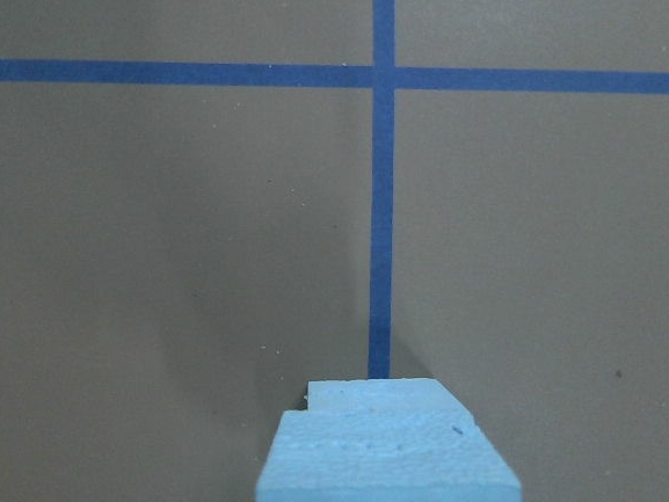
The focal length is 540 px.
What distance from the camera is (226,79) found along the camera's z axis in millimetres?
246

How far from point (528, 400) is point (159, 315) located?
0.175 m

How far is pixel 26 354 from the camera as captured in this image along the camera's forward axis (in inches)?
9.65

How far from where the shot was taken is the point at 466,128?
0.248 m

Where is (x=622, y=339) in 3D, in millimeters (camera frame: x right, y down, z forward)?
(135, 41, 251)

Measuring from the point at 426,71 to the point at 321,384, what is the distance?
0.151 metres

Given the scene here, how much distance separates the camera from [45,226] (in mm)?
245

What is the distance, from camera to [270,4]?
24.6cm

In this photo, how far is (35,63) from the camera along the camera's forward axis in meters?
0.243

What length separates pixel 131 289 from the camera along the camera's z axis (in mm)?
246

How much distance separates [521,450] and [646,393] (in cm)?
6.5

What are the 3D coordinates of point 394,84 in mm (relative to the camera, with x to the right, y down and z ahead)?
(28, -77, 247)

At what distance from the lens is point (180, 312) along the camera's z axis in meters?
0.247

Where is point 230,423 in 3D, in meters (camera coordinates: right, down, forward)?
(-0.048, 0.079, 0.248)

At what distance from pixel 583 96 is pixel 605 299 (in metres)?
0.095

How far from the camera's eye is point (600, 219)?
25.0 centimetres

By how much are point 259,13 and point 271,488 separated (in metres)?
0.205

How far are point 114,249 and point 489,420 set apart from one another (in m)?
0.190
